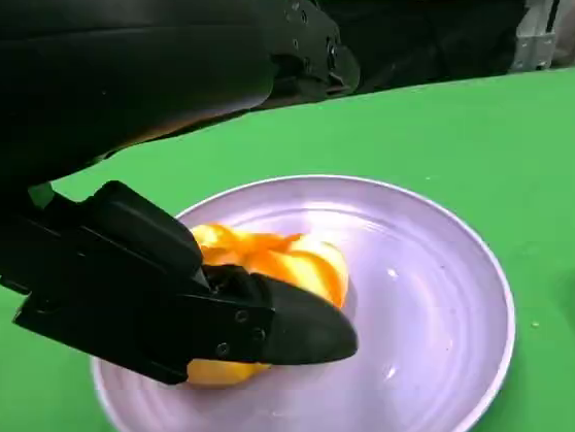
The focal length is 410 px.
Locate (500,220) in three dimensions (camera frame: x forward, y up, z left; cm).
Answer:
(26.4, -0.3, -13.8)

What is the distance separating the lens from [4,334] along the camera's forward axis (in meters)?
0.23

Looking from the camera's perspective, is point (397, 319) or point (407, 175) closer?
point (397, 319)

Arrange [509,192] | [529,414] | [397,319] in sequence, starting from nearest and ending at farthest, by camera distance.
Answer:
[529,414] < [397,319] < [509,192]

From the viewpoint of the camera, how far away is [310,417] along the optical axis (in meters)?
0.17

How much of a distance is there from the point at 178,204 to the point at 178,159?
86mm

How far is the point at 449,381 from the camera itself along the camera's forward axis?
0.17 metres

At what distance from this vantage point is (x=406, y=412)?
167 millimetres

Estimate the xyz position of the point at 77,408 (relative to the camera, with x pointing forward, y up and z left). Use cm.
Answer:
(19.0, -9.2, 10.0)

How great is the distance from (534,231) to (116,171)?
0.35 m

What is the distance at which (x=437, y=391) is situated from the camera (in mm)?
172

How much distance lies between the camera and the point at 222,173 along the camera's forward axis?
0.36 meters

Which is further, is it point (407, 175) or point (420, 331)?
point (407, 175)

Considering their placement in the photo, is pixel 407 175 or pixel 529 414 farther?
pixel 407 175

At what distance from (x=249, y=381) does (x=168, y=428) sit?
1.54 inches

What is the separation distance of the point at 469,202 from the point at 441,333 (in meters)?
0.12

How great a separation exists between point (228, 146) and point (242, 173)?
0.06 meters

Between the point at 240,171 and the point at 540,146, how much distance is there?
0.823 feet

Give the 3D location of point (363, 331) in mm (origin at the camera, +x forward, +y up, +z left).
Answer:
(203, -58, -37)

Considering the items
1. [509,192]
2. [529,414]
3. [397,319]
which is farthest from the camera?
[509,192]

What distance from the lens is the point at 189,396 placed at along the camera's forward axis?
0.18 meters

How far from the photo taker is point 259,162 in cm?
36.7

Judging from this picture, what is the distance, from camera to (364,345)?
0.643 ft
